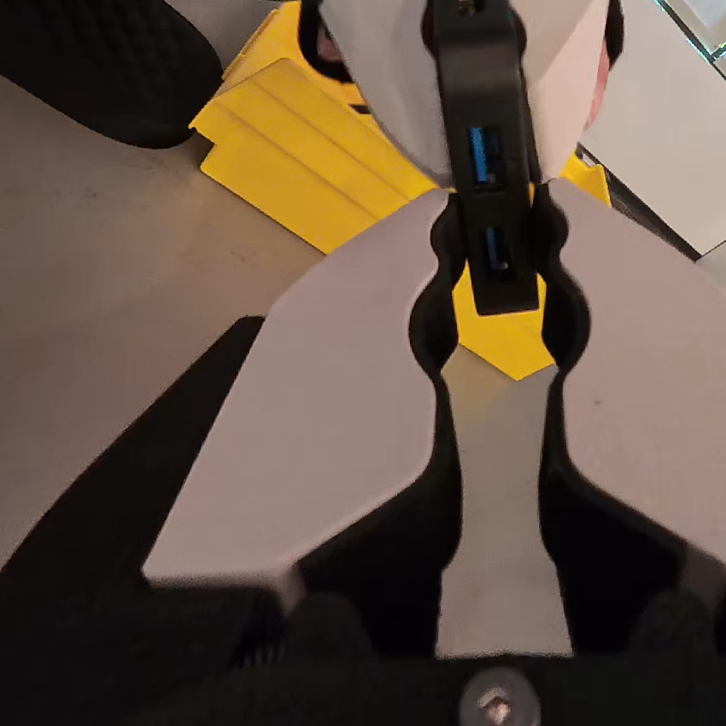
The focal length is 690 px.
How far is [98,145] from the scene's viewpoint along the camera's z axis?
0.382 metres

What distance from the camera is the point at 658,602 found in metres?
0.061

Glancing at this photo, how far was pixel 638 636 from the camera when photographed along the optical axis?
5.9 cm

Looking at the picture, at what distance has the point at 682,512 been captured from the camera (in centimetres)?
6.8

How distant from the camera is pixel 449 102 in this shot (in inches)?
4.07

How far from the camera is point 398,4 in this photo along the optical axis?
14.6 cm

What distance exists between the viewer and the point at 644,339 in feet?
0.281

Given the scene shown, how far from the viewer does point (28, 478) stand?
29.4 centimetres

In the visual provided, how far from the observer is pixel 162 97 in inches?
15.83
